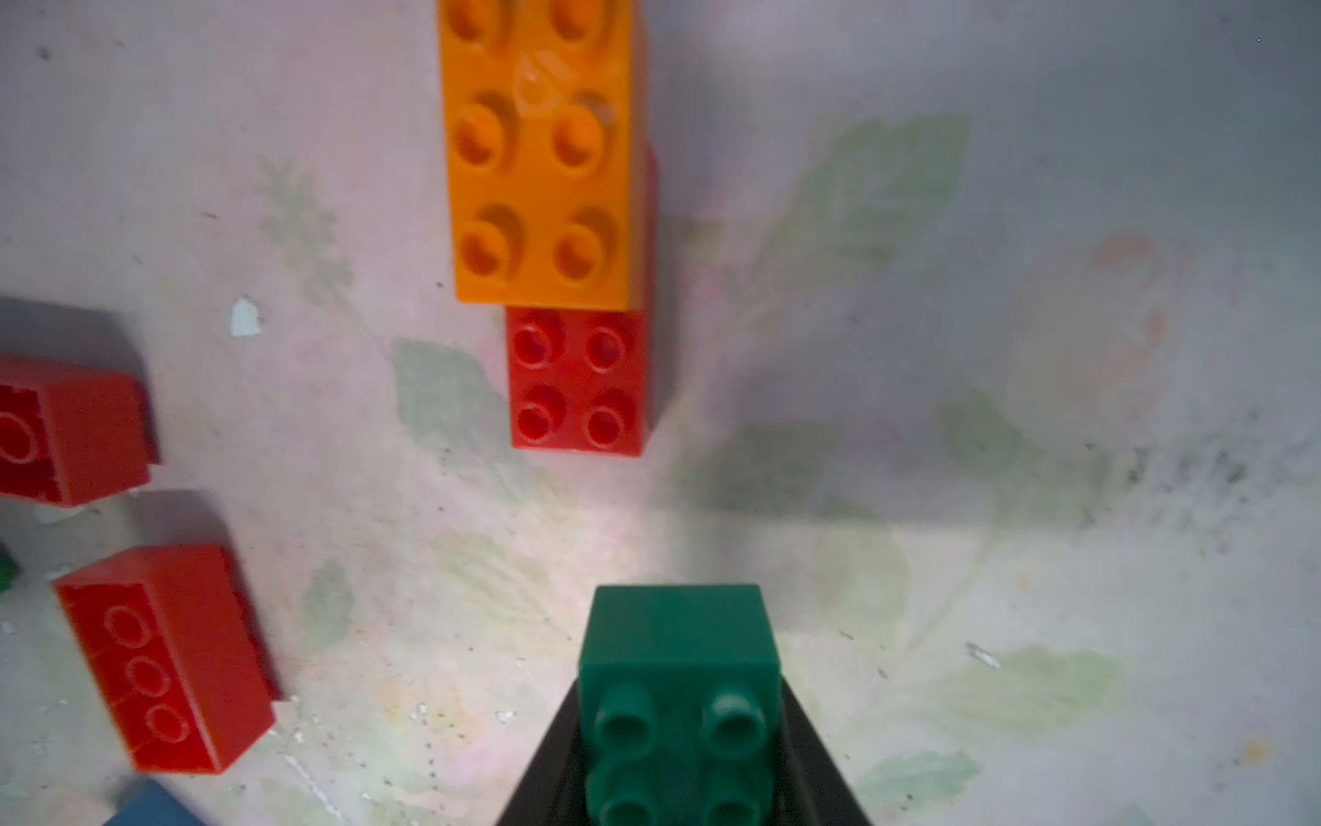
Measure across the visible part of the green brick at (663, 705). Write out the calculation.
Physical size ≈ 3.2 cm
Opposite edges: (580, 705), (779, 705)
Size in the image = 779 - 580 = 199 px
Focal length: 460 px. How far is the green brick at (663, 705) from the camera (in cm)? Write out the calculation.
Depth = focal length × physical size / size in the image = 460 × 3.2 / 199 = 7.4 cm
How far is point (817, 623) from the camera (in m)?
0.14
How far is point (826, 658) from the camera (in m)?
0.14
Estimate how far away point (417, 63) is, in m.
0.11
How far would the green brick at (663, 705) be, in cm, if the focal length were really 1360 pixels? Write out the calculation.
Depth = focal length × physical size / size in the image = 1360 × 3.2 / 199 = 21.9 cm
